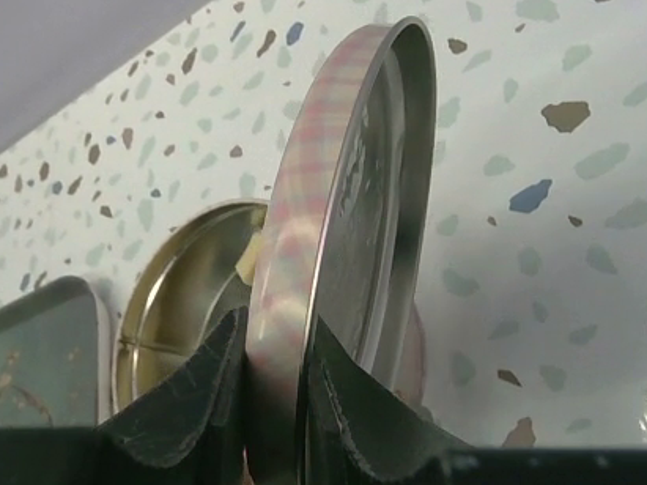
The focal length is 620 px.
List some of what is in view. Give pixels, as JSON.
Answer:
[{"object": "thin round metal lid", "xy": [339, 259]}]

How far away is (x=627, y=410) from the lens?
230 mm

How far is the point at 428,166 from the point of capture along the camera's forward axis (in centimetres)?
21.8

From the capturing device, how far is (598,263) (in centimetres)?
25.0

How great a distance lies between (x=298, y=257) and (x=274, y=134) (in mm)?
268

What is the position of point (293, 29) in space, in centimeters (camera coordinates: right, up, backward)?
(-1.9, 13.3, -38.8)

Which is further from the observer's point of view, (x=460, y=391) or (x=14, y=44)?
(x=14, y=44)

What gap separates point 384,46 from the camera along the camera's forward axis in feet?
0.464

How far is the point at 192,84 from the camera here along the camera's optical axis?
0.431 m

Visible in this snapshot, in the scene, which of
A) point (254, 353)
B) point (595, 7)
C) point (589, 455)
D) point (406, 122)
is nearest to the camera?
point (589, 455)

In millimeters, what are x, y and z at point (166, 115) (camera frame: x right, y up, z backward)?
(-114, 91, -440)

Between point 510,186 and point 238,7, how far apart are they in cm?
24.7

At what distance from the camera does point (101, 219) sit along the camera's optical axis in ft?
1.473

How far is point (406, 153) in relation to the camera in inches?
8.43

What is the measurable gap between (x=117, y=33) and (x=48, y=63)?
0.075 metres

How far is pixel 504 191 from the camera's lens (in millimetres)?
280

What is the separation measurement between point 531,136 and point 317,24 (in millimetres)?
161

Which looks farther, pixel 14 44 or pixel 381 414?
pixel 14 44
